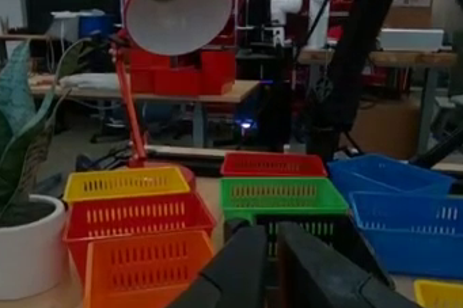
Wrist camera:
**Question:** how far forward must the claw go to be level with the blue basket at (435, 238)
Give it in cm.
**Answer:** Approximately 32.4 cm

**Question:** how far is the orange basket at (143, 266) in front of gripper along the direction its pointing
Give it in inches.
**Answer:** Approximately 11.7 in

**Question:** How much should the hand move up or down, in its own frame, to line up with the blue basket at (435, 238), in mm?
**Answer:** Down 174 mm

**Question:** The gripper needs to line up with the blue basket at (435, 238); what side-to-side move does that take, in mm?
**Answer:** Right 201 mm

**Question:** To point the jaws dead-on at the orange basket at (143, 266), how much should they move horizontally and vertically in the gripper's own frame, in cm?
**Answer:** Left 11.0 cm; down 19.3 cm

